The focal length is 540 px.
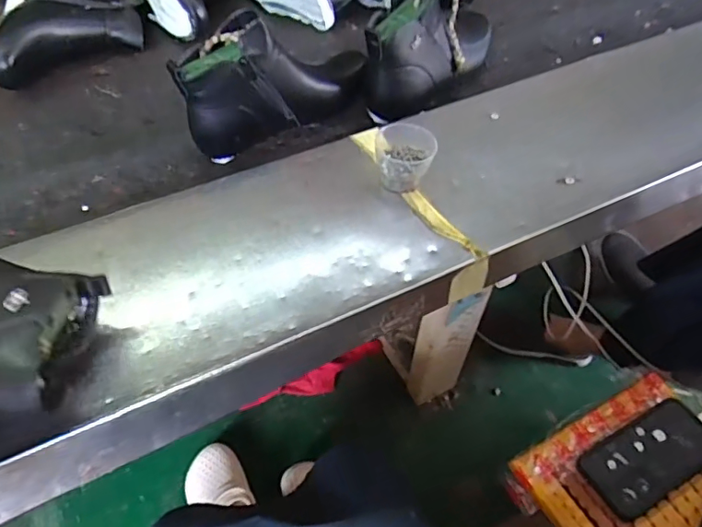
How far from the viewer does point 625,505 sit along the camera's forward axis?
61.5cm

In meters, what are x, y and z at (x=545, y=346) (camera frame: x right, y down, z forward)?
(0.456, 0.195, 1.278)

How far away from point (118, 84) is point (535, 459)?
756 mm

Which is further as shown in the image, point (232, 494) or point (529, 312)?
point (529, 312)

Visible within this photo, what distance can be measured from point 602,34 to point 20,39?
858 mm

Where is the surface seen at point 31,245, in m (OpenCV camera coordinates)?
(-0.312, -0.018, 0.510)

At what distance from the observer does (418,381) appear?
3.642 feet

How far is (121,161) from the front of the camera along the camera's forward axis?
664 mm

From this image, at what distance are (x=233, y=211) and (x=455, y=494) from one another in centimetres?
87.7

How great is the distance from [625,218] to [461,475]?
0.73 meters

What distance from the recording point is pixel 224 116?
623 millimetres

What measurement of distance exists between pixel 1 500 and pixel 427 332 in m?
0.70

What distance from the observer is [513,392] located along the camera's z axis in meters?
1.24

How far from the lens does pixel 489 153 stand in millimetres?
639

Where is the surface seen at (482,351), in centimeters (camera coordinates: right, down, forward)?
(30.5, 20.5, 126.5)

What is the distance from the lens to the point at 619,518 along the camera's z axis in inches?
23.93

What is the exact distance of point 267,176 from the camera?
1.933 ft

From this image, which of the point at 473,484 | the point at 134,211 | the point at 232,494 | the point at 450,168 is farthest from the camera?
the point at 473,484

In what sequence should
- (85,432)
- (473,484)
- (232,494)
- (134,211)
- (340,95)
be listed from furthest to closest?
(473,484)
(232,494)
(340,95)
(134,211)
(85,432)

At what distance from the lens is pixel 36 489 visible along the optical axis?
1.325 ft

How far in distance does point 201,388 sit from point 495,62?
0.65 meters

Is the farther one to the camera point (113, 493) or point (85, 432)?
point (113, 493)

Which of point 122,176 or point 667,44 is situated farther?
point 667,44
